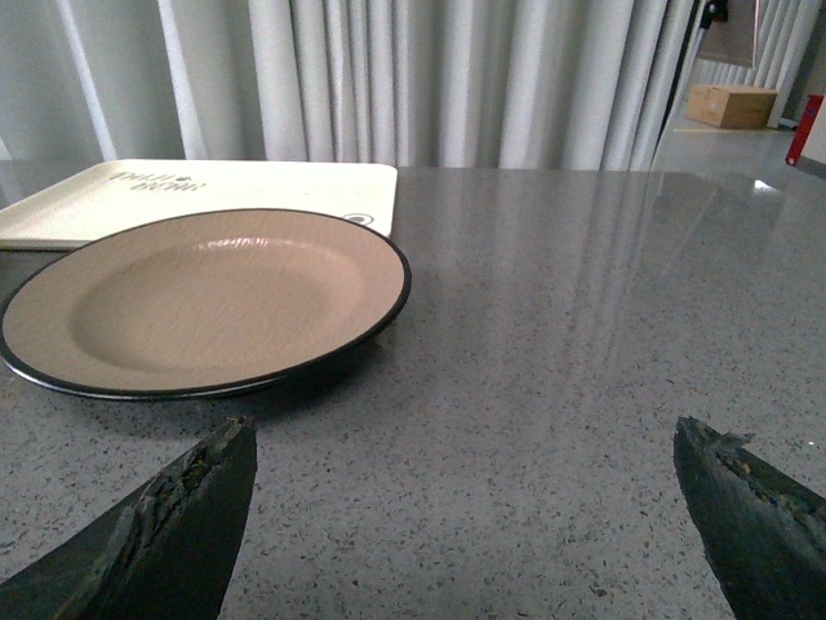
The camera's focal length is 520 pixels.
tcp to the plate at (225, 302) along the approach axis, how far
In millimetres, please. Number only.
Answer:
216
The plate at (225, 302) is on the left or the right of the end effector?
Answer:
left
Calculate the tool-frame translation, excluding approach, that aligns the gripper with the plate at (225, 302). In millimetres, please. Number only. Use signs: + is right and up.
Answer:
-131, -89
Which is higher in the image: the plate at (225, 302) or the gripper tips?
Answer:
the plate at (225, 302)
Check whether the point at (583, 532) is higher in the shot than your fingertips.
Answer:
no
